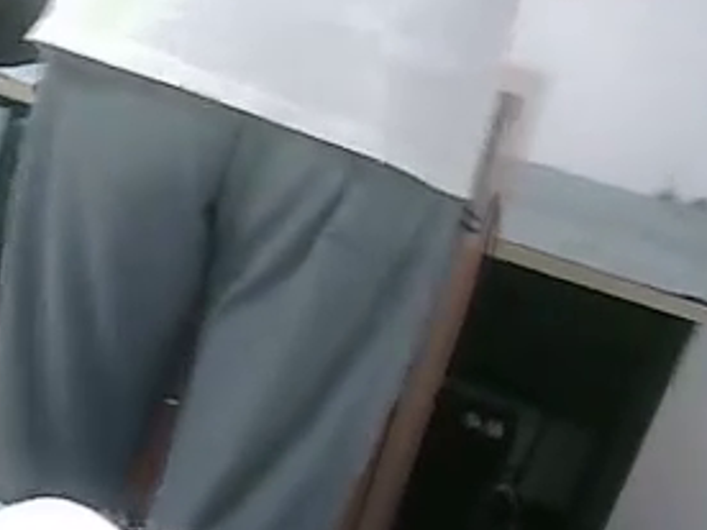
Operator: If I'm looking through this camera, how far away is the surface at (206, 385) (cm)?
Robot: 91.4
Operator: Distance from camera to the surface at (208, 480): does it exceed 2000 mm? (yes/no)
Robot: no
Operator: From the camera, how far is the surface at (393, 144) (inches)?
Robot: 32.6
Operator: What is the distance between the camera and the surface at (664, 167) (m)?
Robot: 1.664
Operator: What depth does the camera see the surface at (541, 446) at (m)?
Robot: 1.637
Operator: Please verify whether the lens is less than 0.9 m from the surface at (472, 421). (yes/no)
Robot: no
